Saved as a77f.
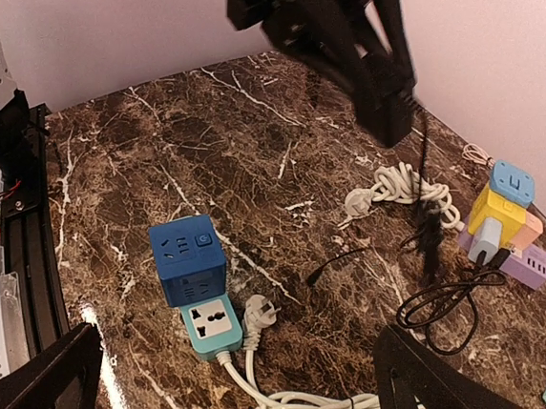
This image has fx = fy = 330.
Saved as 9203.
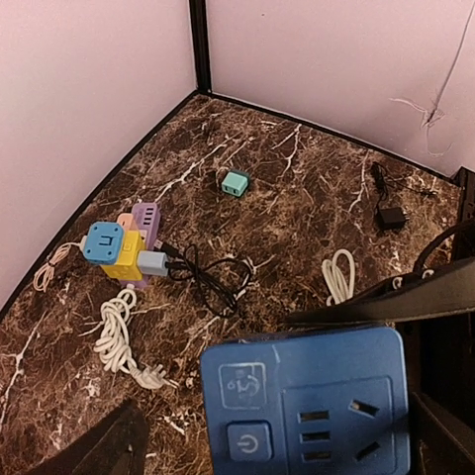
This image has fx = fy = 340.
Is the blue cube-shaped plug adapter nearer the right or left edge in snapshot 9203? right
